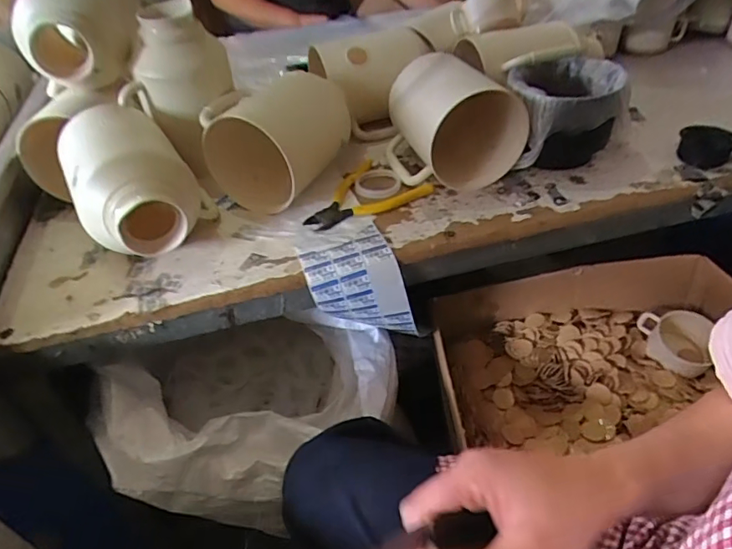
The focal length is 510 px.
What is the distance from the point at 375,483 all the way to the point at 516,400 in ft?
1.145

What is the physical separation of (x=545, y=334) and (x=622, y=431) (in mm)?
178

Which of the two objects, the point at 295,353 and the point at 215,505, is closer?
the point at 215,505

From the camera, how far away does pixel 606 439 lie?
68.6 cm

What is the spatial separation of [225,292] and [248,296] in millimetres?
25

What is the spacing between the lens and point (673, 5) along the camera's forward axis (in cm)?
89.6

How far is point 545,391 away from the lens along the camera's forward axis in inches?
29.72

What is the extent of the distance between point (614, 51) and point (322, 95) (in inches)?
23.84

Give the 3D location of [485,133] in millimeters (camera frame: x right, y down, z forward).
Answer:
(154, -182, 657)

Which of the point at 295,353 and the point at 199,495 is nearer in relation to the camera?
the point at 199,495

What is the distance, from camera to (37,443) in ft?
2.053

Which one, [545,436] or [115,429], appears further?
[545,436]

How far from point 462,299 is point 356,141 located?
0.996ft

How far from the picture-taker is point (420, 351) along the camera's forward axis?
37.30 inches

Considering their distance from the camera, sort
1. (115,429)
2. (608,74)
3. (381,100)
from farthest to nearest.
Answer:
1. (381,100)
2. (608,74)
3. (115,429)

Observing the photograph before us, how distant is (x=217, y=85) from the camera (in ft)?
2.782

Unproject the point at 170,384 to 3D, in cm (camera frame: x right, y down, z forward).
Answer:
(-30.6, 17.2, 79.7)

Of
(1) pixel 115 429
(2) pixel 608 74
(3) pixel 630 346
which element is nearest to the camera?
(1) pixel 115 429

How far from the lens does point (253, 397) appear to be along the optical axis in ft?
2.727

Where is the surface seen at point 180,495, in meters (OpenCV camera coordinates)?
(-0.235, 0.280, 0.646)

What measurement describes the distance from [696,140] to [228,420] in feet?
2.377

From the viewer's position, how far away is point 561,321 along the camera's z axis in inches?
32.11

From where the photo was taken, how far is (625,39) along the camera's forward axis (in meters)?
0.980
